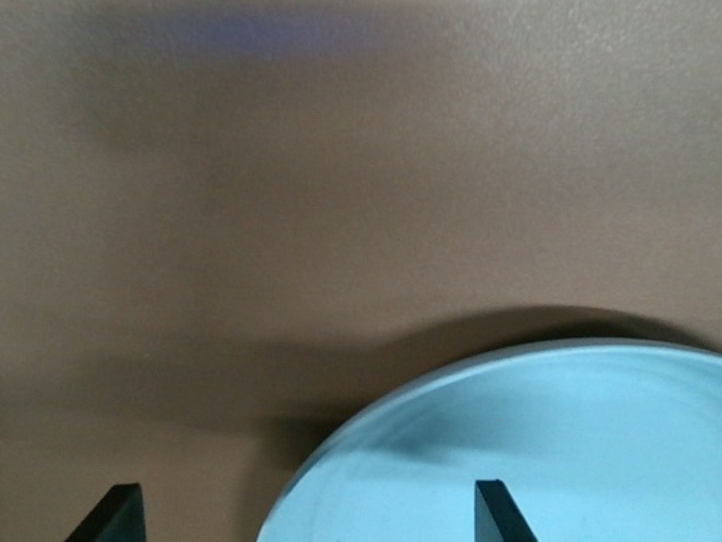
**Question:** Tell me how far it is between the surface at [518, 347] and the surface at [115, 232].
**Answer:** About 11.5 cm apart.

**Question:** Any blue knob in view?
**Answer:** no

**Question:** Is the blue plate at [563, 486] in excess of 8 cm from the lens?
**Answer:** yes

